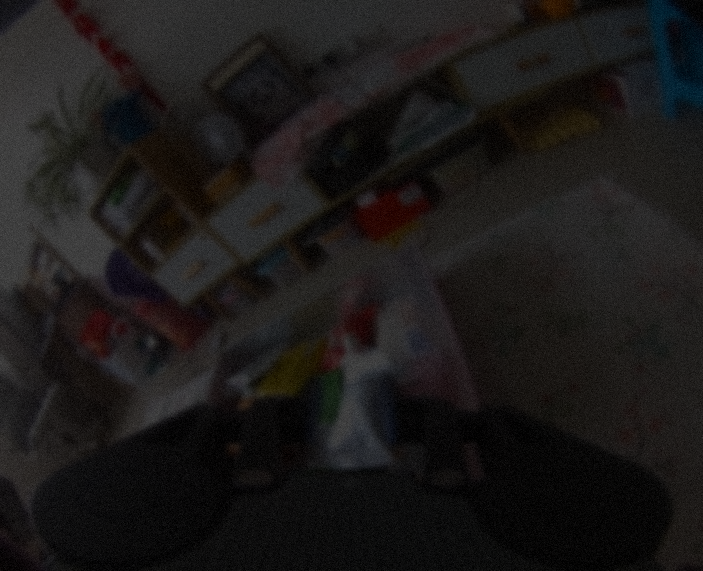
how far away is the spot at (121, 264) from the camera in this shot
Roughly 1151 mm
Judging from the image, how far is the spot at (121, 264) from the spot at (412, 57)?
Roughly 1335 mm
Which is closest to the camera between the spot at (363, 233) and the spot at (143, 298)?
The spot at (363, 233)
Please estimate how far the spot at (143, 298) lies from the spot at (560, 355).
Roughly 1571 mm
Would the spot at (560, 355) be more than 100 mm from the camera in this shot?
Yes
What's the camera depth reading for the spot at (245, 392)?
Roughly 293 mm
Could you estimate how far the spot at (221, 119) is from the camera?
Roughly 862 mm
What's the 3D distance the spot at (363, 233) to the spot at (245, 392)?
Roughly 864 mm
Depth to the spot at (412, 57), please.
Roughly 695 mm
